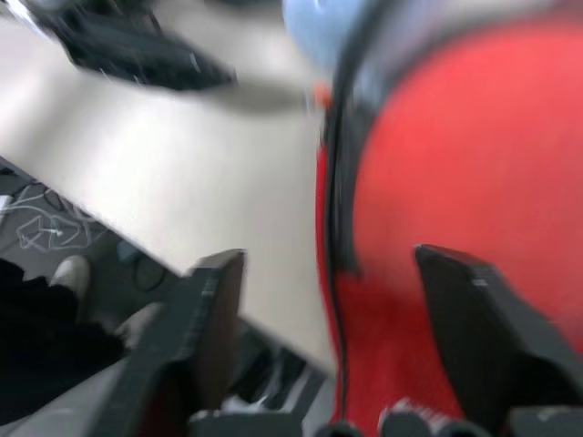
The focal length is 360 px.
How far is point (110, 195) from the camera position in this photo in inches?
8.98

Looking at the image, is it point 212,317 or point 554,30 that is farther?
point 554,30

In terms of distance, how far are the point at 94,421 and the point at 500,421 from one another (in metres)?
0.07

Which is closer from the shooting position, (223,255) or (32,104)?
(223,255)

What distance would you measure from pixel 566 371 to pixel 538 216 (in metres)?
0.12

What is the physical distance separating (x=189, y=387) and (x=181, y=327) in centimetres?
1.1

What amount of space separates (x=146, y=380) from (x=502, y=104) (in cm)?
19.6

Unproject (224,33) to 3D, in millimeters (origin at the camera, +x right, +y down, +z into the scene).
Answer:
(-44, -130, 250)

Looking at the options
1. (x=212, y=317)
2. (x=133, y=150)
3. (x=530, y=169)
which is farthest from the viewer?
(x=133, y=150)

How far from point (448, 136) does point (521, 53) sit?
0.07 meters

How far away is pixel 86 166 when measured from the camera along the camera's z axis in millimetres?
244

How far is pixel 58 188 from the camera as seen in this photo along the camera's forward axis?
0.799 feet

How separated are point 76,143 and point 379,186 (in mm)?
215

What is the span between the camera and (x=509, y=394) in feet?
0.21

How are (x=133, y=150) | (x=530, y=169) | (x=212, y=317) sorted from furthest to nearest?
(x=133, y=150) → (x=530, y=169) → (x=212, y=317)

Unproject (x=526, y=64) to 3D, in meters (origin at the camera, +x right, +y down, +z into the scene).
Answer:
(0.124, -0.080, 0.184)

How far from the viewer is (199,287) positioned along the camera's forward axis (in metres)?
0.07

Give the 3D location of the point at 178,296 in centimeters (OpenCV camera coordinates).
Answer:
(-2.2, 1.6, 7.1)

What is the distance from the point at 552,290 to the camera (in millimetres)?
143

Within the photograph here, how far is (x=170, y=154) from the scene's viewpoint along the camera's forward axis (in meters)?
0.23

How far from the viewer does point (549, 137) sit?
0.546ft

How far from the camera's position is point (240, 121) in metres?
0.22

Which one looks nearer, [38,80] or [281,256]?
[281,256]
